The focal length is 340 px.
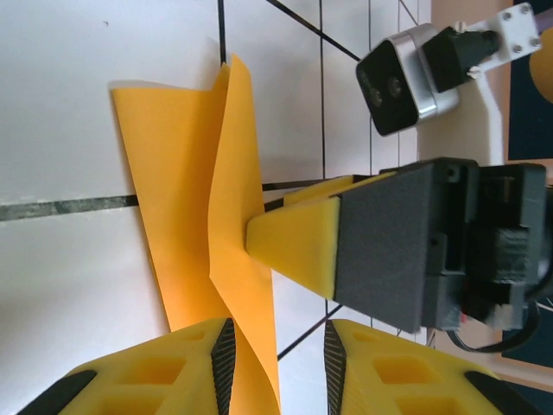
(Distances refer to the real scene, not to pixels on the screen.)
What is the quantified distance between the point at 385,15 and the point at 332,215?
0.321m

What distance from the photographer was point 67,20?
99mm

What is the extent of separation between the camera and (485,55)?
5.61 inches

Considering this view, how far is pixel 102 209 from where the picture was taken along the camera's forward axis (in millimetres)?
110

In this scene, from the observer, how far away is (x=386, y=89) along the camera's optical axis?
6.55 inches

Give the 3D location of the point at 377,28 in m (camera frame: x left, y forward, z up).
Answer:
(-0.098, 0.326, 0.173)

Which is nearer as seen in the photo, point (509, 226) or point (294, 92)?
point (509, 226)

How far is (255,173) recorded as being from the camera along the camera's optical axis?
154 millimetres

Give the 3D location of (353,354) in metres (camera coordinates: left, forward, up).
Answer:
(-0.016, 0.070, -0.030)

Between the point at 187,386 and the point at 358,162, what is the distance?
0.263 metres

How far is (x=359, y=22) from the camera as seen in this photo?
11.30 inches

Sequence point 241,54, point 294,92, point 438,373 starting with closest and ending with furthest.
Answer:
1. point 438,373
2. point 241,54
3. point 294,92

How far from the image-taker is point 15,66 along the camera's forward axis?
89mm

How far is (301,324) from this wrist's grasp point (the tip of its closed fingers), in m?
0.137

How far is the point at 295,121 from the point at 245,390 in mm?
148

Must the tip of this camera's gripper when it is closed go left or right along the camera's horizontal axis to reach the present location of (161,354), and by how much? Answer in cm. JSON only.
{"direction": "left", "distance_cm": 2.5}

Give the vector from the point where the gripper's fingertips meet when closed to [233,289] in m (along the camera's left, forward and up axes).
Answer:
(0.018, 0.043, 0.002)

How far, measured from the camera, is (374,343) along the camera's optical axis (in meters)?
0.074

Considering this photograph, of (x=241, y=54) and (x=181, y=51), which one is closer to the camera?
(x=181, y=51)

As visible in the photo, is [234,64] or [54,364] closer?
[54,364]

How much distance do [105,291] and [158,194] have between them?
3.8 cm

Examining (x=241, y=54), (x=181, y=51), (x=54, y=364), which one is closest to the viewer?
(x=54, y=364)

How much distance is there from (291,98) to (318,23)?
6.6 centimetres

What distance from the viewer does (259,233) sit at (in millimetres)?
136

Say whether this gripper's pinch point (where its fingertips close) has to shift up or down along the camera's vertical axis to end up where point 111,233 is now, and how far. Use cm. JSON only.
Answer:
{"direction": "up", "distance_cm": 2.6}

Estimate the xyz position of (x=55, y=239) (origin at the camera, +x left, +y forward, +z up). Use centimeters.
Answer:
(6.4, 9.9, -0.9)
